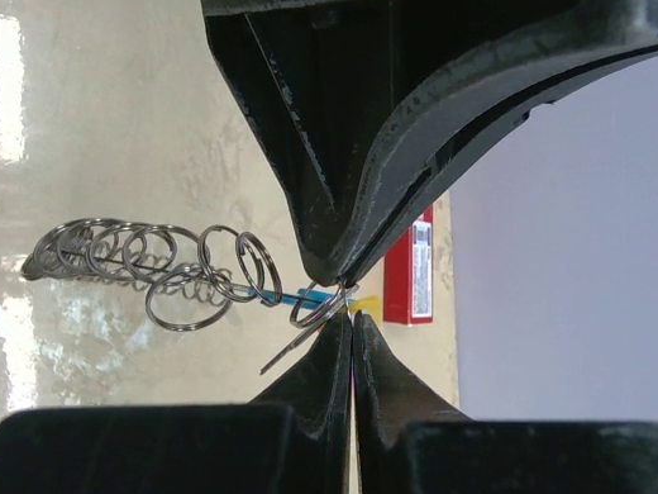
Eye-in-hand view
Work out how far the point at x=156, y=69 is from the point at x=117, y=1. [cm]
Around 5.9 cm
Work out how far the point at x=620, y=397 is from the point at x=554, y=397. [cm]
Around 8.2 cm
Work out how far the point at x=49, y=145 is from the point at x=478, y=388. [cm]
Around 60.8 cm
